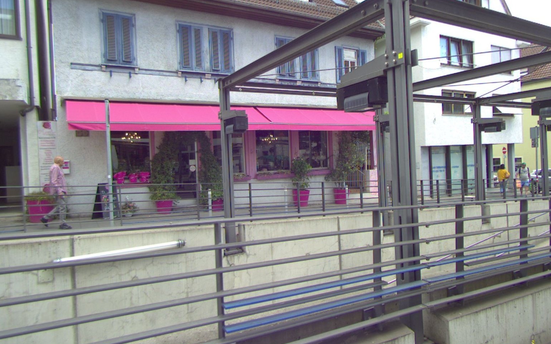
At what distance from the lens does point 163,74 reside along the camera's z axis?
11.3 meters

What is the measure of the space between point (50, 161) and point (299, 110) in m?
8.32

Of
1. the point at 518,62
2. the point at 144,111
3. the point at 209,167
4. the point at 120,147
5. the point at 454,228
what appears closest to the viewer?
the point at 518,62

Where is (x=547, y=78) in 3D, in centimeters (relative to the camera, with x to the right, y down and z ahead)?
(2274, -756, 2997)

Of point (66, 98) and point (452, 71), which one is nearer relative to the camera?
point (452, 71)

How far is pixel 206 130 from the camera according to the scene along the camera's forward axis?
1203 cm

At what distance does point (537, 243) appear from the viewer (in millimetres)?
8906

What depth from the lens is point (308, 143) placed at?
1670cm

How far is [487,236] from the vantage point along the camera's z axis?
798cm

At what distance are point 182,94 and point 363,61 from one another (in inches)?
395

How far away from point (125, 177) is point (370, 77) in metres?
12.3

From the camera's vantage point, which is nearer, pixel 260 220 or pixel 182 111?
pixel 260 220

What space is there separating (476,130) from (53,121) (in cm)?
1087

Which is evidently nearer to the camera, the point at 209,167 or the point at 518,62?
the point at 518,62

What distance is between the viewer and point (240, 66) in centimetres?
417

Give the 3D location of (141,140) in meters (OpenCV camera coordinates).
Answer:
(-5.59, -1.28, 14.53)

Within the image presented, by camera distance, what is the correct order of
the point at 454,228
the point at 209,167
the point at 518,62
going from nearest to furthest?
the point at 518,62, the point at 454,228, the point at 209,167

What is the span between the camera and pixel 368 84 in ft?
7.72

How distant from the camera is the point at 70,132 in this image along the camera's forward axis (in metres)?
10.00

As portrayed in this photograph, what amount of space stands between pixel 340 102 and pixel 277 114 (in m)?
9.85

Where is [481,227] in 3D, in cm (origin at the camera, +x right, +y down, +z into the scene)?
(451, 117, 791)

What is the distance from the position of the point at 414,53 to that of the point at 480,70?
125 inches

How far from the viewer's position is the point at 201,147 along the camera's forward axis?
39.1 feet
